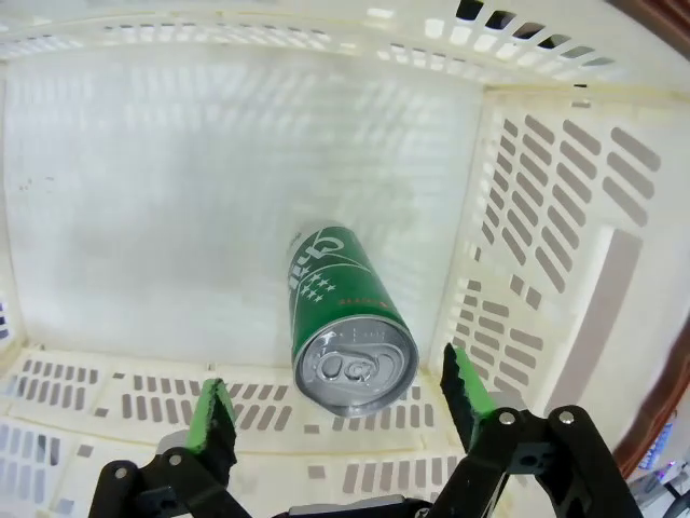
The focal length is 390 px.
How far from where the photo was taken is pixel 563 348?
0.169m

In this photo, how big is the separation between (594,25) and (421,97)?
0.570 feet

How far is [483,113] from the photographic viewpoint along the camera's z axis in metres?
0.246

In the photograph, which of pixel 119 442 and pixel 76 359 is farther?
pixel 76 359

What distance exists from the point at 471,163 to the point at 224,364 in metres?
0.242

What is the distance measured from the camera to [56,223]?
235 mm

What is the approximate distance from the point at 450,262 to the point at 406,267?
0.112 ft

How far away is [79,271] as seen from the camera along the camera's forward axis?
0.822 feet

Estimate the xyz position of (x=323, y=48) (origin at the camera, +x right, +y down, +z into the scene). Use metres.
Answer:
(-0.013, -0.132, 0.212)

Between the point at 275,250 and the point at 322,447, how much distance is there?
13.7 centimetres

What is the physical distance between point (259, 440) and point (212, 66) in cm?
24.1

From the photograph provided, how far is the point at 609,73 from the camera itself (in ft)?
0.373

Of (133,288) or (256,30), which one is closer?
(256,30)

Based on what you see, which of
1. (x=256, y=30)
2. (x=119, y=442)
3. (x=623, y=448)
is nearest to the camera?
(x=623, y=448)

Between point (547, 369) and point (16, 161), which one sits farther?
point (16, 161)

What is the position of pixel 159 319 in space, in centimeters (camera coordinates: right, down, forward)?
(-14.2, 4.2, 27.4)

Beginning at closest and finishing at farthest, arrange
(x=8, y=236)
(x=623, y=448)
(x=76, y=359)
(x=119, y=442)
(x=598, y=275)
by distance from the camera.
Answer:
(x=623, y=448) → (x=598, y=275) → (x=119, y=442) → (x=8, y=236) → (x=76, y=359)

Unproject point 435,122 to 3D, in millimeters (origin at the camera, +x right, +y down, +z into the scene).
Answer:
(61, -96, 247)

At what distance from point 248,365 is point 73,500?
174 mm

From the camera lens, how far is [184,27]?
0.539 feet

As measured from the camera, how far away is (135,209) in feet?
0.794

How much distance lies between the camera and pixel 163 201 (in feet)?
0.799

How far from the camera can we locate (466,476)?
0.077m
